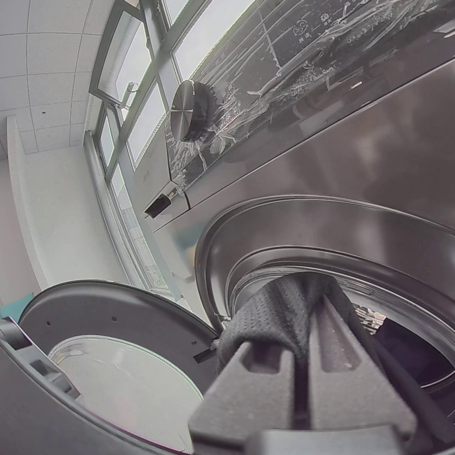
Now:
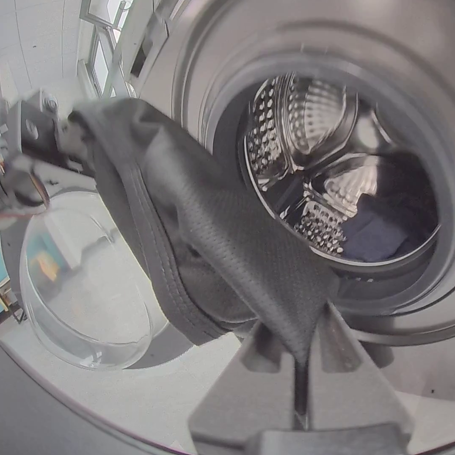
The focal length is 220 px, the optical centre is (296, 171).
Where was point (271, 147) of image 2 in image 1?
hidden
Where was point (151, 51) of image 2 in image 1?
[170, 208]
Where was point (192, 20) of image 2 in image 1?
[218, 210]
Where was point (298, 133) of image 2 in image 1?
hidden
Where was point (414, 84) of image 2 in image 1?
[449, 319]
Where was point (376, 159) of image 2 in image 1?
hidden
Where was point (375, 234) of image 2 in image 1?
[400, 360]
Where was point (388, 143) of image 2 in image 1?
hidden
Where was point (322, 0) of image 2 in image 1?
[369, 244]
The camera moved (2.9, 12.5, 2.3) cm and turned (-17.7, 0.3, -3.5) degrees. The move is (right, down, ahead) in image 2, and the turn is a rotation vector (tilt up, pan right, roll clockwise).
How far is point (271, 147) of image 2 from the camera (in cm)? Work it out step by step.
Match in image 1: hidden, so can't triangulate
Depth by eye ~ 55.8 cm
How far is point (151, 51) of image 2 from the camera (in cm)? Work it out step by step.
Match in image 1: (170, 208)
Lens distortion: too large to triangulate
Depth by eye ~ 25.1 cm
